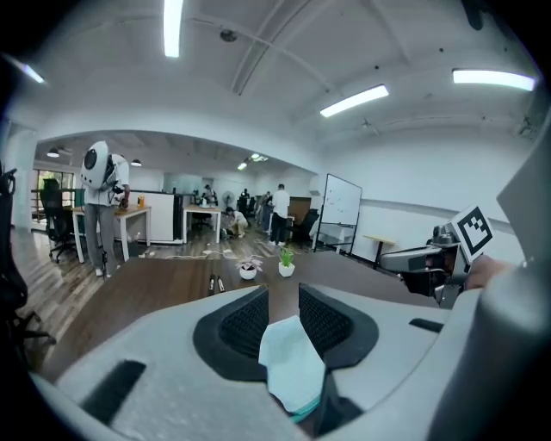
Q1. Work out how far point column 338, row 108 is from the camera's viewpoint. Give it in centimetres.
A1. 167cm.

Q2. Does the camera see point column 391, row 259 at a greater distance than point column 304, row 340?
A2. No.

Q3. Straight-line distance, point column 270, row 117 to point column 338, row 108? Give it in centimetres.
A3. 166cm.

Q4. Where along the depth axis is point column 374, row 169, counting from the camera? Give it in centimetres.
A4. 244cm.

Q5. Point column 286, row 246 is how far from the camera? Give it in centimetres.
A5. 313cm.

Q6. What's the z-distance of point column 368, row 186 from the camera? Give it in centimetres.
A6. 258cm.

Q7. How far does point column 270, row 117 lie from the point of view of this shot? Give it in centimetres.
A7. 264cm.

